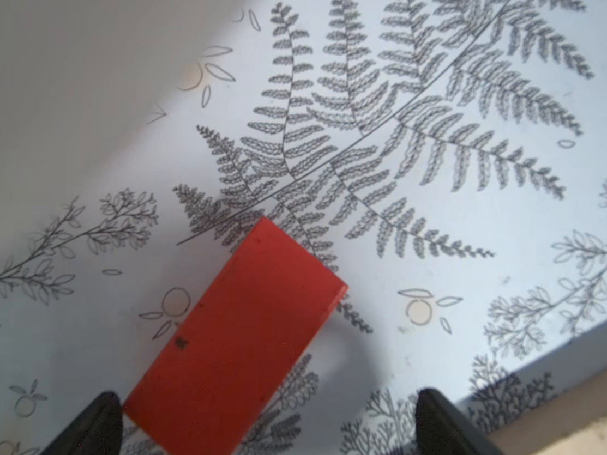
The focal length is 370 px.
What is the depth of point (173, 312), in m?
0.11
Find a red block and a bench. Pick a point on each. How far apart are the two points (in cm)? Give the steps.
Red block: at (234, 354), depth ≈ 9.6 cm
Bench: at (471, 212), depth ≈ 11.3 cm
Gap in the image plane ≈ 7.9 cm
Depth gap = 11.3 - 9.6 = 1.7 cm
Distance = √(gap in the image plane² + depth gap²) = √(7.9² + 1.7²) = 8.1 cm
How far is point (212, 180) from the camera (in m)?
0.11
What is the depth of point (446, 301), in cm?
11.1
